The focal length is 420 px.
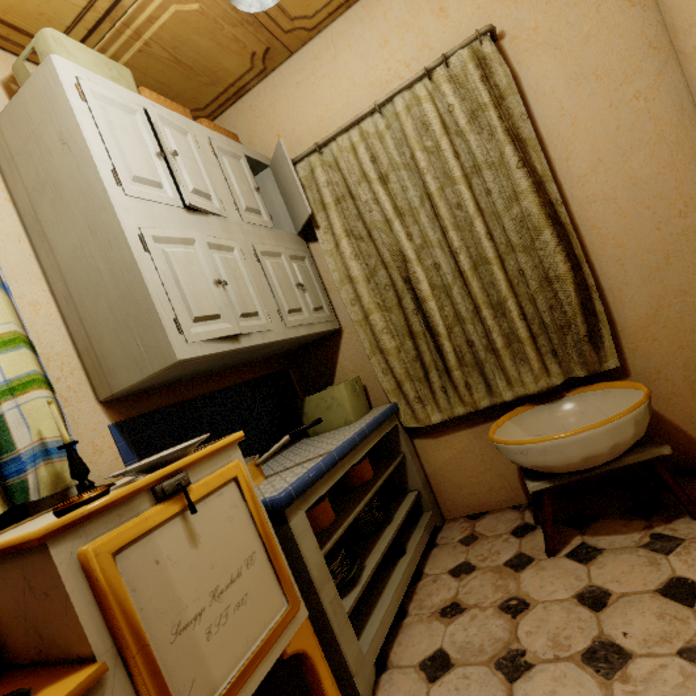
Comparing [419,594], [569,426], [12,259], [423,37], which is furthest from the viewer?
[423,37]

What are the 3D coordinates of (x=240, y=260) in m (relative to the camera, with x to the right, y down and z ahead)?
(-0.49, -0.39, 1.98)

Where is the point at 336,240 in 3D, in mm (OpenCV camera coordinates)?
(-58, -615, 2490)

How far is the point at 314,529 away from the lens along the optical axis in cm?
172

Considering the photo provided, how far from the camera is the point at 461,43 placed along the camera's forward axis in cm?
206

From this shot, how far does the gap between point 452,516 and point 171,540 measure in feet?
6.38

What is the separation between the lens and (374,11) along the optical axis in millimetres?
2347

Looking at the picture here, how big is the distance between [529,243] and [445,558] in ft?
5.40

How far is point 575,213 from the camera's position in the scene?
2064 mm

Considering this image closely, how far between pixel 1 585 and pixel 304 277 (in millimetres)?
1846

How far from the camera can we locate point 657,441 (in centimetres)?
167

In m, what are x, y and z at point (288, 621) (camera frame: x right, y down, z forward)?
(-0.17, 0.81, 1.20)

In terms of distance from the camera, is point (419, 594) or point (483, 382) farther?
point (483, 382)

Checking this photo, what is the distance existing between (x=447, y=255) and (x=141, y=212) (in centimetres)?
146

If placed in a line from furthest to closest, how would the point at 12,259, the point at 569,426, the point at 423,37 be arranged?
the point at 423,37, the point at 569,426, the point at 12,259

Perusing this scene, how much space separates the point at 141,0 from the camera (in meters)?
1.95

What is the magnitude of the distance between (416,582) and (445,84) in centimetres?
247

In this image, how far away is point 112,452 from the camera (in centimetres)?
164

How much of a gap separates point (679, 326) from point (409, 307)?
4.32ft

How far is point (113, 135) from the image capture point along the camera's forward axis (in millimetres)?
1613

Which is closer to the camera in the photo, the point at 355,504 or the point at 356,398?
the point at 355,504

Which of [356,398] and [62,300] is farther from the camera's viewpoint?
[356,398]

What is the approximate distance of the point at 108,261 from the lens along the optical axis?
1.54m
